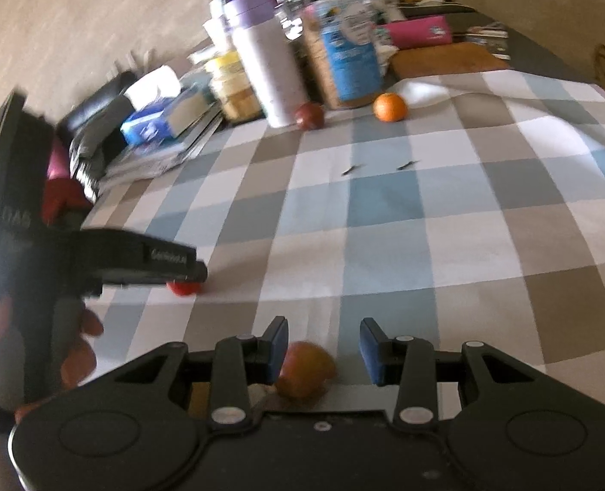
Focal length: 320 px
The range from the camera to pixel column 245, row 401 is 0.061 meters.
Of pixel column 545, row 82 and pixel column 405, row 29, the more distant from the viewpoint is pixel column 405, row 29.
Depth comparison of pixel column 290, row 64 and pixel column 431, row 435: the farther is pixel column 290, row 64.
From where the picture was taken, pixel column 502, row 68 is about 0.343 meters away.
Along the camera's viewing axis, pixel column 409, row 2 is 0.963 meters out.
